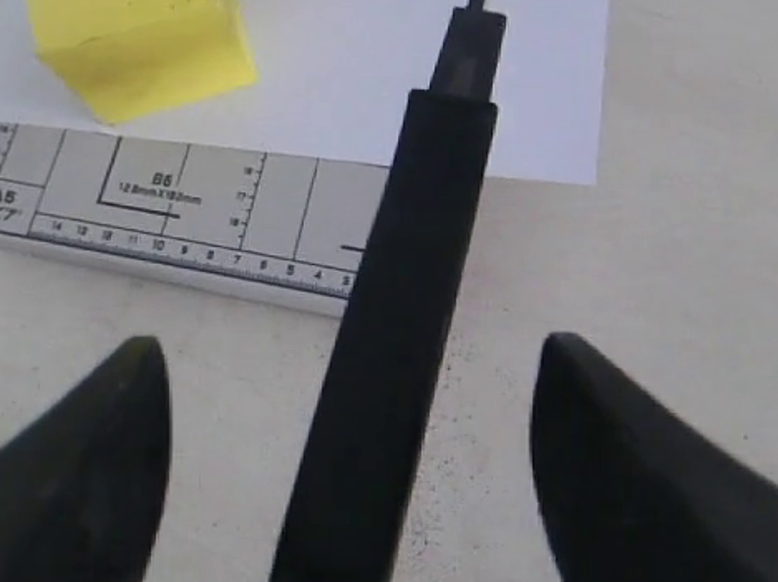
Question: How far are you from the grey cutter board near [78, 184]? Measure from the fingertips. Answer in inches.
Answer: 8.3 in

